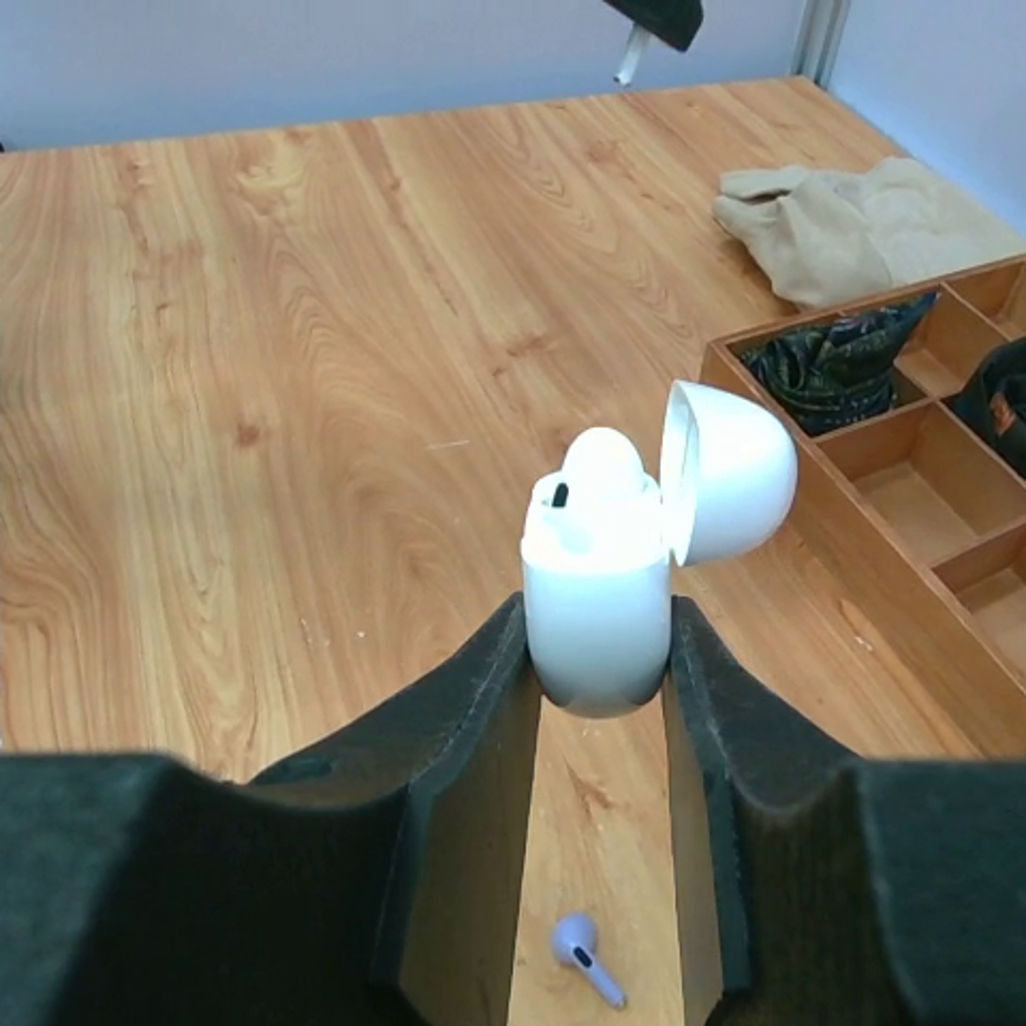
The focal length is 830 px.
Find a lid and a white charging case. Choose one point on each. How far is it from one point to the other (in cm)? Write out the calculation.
Lid: pixel (727, 458), depth ≈ 10.8 cm
White charging case: pixel (599, 550), depth ≈ 10.6 cm
Difference across the image ≈ 2.0 cm
Depth difference = 10.8 - 10.6 = 0.2 cm
Straight-line distance = √(difference across the image² + depth difference²) = √(2.0² + 0.2²) = 2.0 cm
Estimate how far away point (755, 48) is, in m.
0.831
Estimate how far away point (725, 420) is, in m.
0.112
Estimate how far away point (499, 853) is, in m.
0.100
